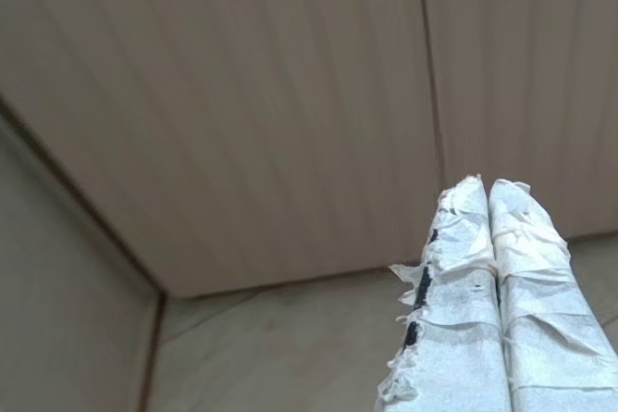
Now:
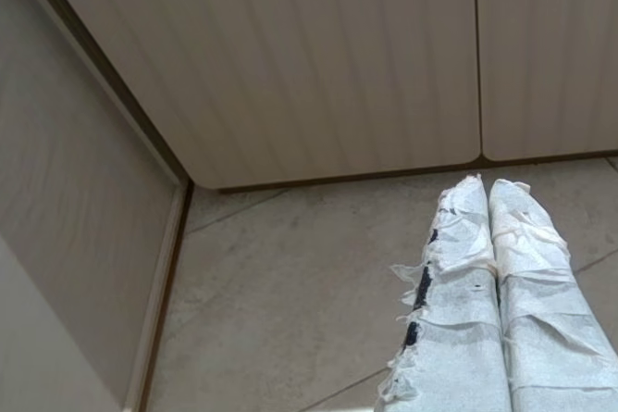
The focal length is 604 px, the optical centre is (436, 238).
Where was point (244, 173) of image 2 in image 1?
[218, 281]
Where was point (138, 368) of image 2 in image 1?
out of view
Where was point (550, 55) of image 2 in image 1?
[509, 160]
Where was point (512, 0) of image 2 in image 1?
[469, 118]
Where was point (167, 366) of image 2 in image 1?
out of view
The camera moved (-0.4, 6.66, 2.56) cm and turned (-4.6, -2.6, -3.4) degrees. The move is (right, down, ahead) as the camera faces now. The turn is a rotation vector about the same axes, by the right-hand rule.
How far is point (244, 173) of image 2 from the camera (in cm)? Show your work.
In image 1: (218, 281)
Lens distortion: small
Without the rotation = (218, 281) rotated by (4.6, 2.6, 3.4) degrees = (248, 220)
Parallax in y = 220 - 173 = 47 px
Pixels from centre = 220 - 238 = -18 px
Depth = (focal length · move down - pixels from centre · move ahead) / parallax = (604 · 6.66 - (-18) · 2.56) / 47 = (4022.64 - (-46.08)) / 47 = 4068.72 / 47 = 86.6 cm
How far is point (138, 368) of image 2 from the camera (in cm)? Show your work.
In image 1: out of view, so can't triangulate
Depth ≈ 76.1 cm
